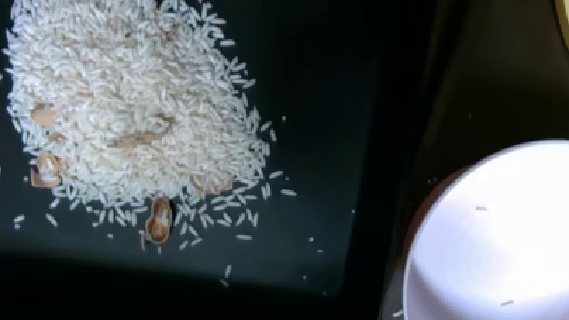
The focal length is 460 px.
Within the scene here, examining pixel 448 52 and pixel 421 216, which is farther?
pixel 448 52

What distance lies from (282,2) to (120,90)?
81 mm

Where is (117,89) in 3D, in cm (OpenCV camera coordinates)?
(-7.0, -3.0, 20.3)

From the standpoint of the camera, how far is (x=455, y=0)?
0.209m

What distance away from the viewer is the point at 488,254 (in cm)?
21.8

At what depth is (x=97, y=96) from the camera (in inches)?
8.02

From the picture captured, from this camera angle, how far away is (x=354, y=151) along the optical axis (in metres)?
0.216

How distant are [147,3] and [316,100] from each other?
8.5 cm

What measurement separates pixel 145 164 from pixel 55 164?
4.0cm

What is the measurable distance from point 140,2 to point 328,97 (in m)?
0.093

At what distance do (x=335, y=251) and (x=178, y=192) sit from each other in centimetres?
7.9

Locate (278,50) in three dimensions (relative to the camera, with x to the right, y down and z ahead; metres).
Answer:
(-0.002, -0.050, 0.212)

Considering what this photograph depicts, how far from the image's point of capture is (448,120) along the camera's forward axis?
21.4 cm

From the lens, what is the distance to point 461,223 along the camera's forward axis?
21.6cm

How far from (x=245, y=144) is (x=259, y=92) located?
0.025m

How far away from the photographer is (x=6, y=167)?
214 mm

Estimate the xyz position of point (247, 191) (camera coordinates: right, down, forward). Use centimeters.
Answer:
(-1.7, 1.5, 21.6)

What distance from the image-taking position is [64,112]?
0.206 m

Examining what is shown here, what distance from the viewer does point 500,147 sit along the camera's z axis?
0.215m

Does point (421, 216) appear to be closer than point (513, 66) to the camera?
Yes
